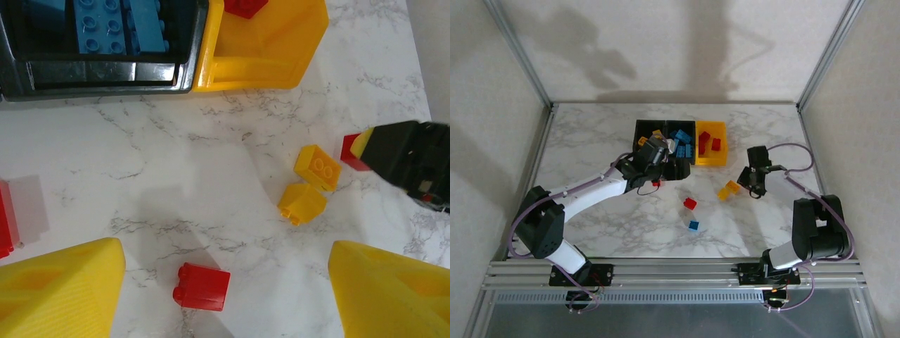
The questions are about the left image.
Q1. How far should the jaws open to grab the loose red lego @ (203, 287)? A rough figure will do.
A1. 4 centimeters

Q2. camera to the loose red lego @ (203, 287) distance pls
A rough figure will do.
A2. 22 centimeters

